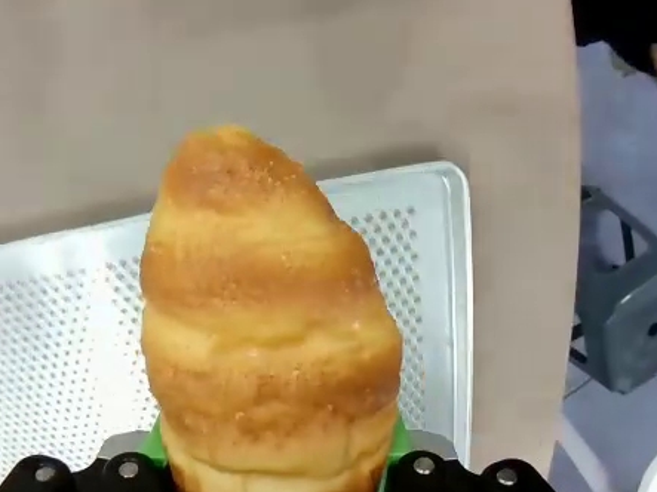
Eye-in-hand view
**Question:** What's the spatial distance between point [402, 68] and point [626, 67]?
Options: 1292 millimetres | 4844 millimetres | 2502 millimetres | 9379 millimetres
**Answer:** 1292 millimetres

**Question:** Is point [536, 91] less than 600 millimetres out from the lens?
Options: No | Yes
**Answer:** Yes

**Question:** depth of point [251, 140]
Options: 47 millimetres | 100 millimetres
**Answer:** 100 millimetres

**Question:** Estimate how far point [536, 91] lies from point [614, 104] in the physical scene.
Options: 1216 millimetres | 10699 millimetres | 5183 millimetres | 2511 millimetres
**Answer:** 1216 millimetres

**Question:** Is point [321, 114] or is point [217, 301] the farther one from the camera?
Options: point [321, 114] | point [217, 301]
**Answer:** point [321, 114]

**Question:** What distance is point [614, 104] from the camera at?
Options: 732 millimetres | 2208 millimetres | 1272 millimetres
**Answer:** 1272 millimetres

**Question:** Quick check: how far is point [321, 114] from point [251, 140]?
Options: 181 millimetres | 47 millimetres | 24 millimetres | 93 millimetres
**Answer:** 181 millimetres

